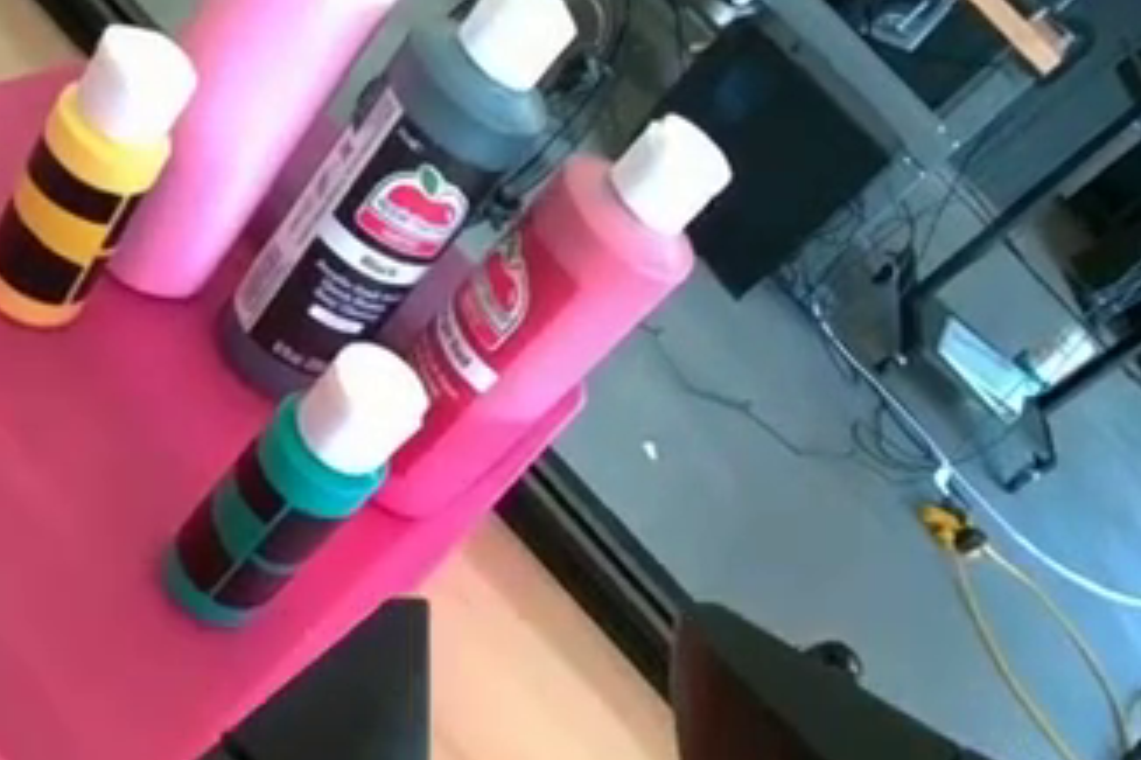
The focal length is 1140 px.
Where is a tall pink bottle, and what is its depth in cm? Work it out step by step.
Position in the image: (274, 78)
Edges: (191, 29), (331, 101)
Size in pixels = √((331 − 191)² + (101 − 29)²) = 157 px
Actual size ≈ 4.6 cm
Depth = focal length × actual size ÷ size in pixels = 1140 × 4.6 ÷ 157 = 33.4 cm
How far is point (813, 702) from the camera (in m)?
0.082
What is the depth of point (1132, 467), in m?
3.725
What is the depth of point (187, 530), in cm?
32.5
